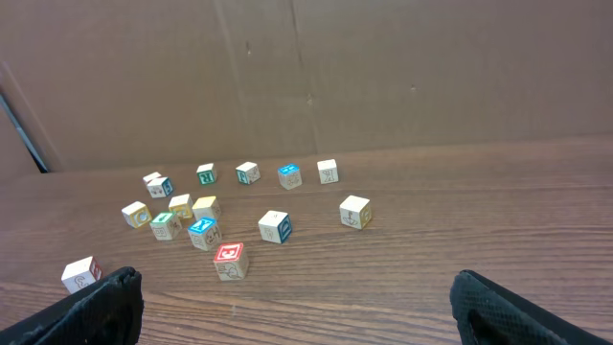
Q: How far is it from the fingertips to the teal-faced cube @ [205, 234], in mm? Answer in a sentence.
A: The gap between the jaw tips and the teal-faced cube @ [205, 234] is about 346 millimeters.
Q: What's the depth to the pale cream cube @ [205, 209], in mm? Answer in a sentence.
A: The distance between the lens and the pale cream cube @ [205, 209] is 470 millimeters.
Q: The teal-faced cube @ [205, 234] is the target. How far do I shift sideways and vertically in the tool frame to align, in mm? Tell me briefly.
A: It's 132 millimeters to the left and 175 millimeters down.
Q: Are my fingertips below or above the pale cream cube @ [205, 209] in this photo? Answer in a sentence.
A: In the photo, the fingertips are below the pale cream cube @ [205, 209].
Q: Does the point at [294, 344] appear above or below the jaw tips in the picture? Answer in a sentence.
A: The point at [294, 344] appears below the jaw tips in the picture.
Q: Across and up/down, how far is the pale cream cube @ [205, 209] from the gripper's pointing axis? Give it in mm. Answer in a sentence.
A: Move the gripper 151 millimeters to the left and 176 millimeters down.
